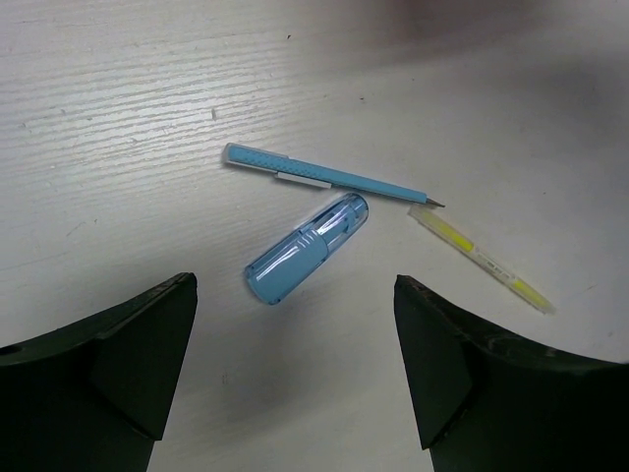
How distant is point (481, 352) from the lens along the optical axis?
7.5 centimetres

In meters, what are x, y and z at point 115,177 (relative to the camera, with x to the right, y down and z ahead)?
(-0.099, -0.032, 0.198)

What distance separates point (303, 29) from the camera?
221 millimetres

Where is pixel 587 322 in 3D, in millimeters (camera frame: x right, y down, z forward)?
(236, 69, 321)

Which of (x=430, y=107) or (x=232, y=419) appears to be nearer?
(x=232, y=419)

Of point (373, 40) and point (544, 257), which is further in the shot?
point (544, 257)

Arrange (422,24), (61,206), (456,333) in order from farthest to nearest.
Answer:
1. (422,24)
2. (61,206)
3. (456,333)

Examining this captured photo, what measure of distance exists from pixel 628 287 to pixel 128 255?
15.67 inches

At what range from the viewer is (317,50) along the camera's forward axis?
0.738ft

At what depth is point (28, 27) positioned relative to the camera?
18.0cm

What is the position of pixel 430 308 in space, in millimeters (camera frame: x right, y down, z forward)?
(34, 19, 104)

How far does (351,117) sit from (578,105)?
0.192 metres

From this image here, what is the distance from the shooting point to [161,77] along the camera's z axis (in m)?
0.200

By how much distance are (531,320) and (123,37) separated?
333 mm

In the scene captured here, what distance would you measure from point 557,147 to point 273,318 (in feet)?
0.815

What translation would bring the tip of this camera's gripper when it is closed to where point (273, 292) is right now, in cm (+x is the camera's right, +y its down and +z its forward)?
(-1.4, 1.3, 7.0)

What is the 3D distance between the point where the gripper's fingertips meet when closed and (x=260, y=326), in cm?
9.2

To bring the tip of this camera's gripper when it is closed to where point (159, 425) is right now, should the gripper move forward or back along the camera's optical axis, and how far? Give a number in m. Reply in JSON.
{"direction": "back", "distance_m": 0.036}

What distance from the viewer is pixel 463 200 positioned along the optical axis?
0.880 feet

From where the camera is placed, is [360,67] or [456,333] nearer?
[456,333]

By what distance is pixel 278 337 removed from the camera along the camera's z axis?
0.236m

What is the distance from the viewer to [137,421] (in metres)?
0.099

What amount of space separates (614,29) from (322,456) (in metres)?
0.383

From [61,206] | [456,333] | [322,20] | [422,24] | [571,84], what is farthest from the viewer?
[571,84]

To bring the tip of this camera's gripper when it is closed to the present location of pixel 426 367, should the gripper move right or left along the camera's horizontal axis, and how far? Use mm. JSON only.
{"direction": "right", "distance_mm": 38}

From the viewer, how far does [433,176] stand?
25.9 centimetres
